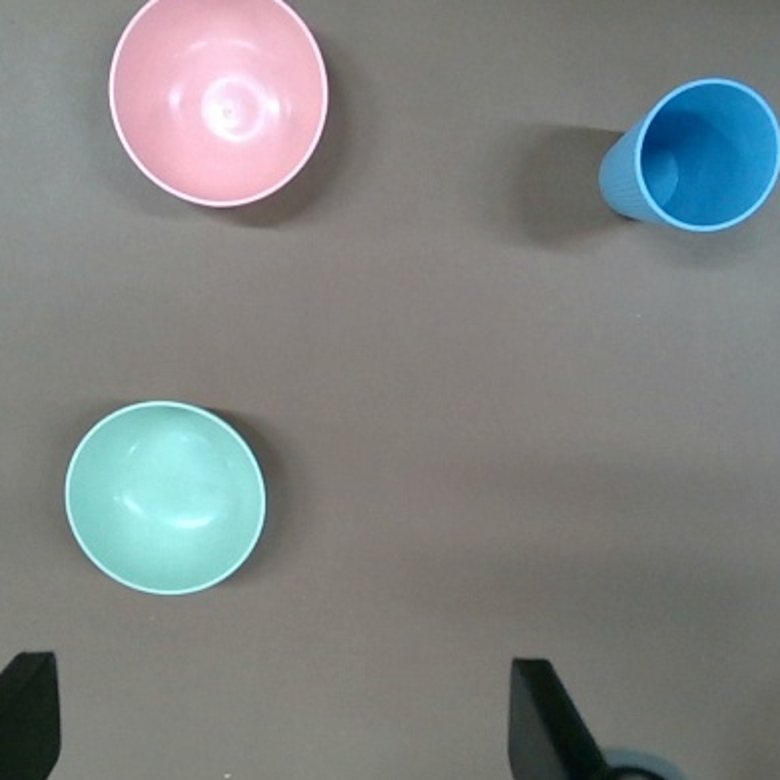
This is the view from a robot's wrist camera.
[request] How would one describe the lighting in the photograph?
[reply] The lighting is fairly soft, producing diffuse shadows and some glossy reflections.
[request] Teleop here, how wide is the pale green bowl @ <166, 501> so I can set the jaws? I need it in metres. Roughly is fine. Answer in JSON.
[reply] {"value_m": 0.14}
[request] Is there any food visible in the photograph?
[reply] No, there is none.
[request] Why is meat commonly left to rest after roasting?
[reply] Resting allows the juices to redistribute, so that the meat remains moist when it is carved.
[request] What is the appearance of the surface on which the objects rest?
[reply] The objects rest on a plain, flat, greyish-brown surface.
